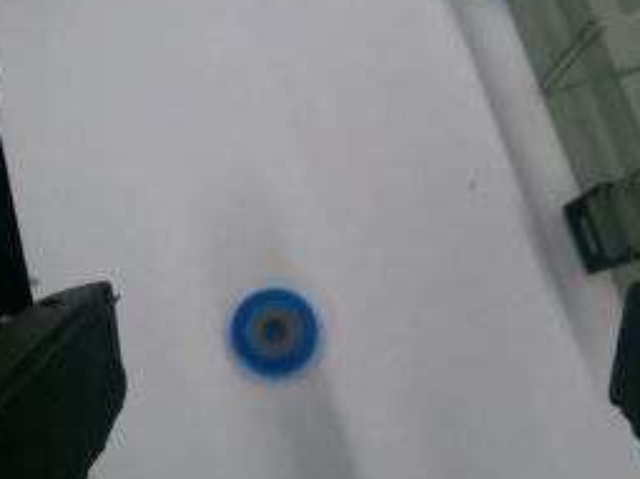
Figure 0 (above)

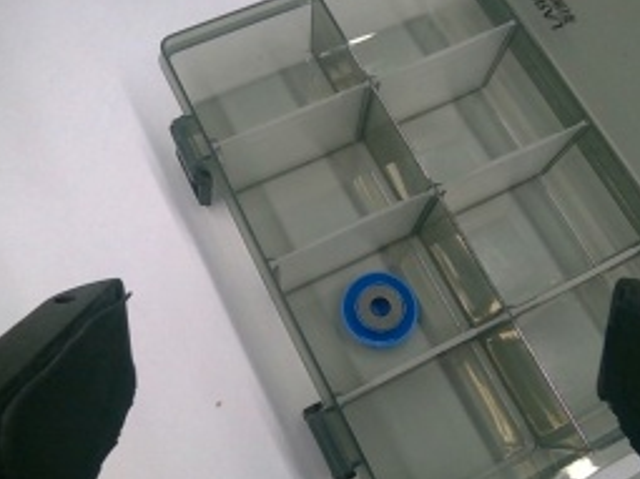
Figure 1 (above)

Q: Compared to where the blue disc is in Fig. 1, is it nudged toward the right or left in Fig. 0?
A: left
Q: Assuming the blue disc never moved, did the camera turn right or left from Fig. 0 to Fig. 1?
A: left
